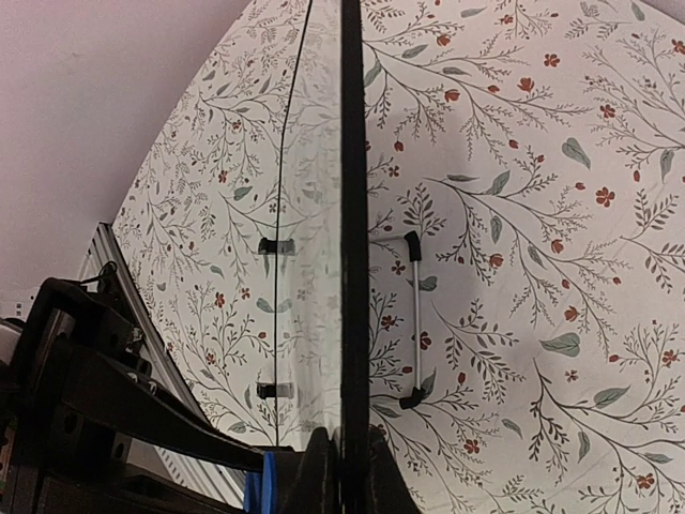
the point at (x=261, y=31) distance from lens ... 48.1 centimetres
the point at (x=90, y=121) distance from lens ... 52.2 centimetres
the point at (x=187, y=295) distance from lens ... 46.4 centimetres
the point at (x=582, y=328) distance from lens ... 24.2 centimetres
